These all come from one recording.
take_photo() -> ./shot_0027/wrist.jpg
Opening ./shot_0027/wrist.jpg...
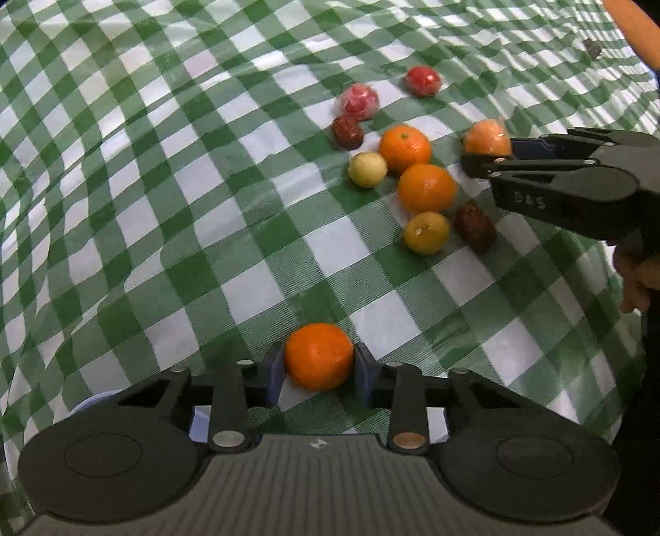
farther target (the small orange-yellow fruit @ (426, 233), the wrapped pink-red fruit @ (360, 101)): The wrapped pink-red fruit
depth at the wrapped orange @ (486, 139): 186 mm
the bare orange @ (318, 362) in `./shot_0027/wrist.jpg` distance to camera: 135 mm
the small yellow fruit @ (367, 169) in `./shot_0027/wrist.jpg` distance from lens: 194 mm
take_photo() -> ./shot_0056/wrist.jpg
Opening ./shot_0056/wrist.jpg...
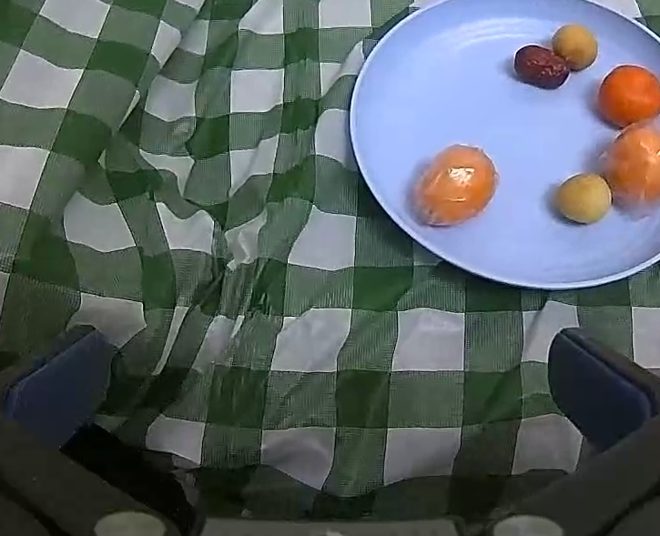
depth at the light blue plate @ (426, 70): 375 mm
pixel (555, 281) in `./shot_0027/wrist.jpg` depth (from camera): 162 mm
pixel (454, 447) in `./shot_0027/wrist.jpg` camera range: 54 mm
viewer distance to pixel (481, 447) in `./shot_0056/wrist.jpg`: 289 mm
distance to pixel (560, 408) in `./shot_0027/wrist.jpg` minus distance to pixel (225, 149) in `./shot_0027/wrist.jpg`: -92 mm
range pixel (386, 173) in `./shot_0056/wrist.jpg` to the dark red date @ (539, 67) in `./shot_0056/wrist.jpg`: 112 mm
